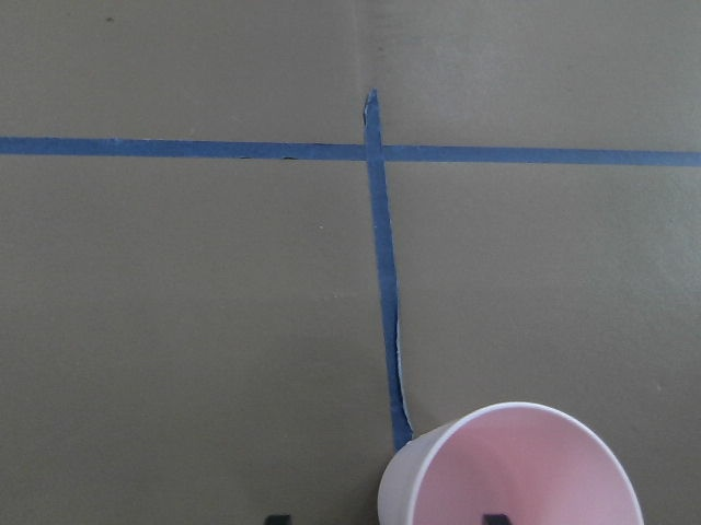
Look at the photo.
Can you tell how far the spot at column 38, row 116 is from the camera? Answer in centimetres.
25.7
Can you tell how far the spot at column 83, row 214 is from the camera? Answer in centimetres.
24.5
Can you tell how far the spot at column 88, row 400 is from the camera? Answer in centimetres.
22.0
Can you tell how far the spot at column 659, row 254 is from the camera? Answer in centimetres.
29.1
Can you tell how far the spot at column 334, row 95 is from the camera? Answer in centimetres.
29.0
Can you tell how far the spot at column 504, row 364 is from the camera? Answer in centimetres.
25.5
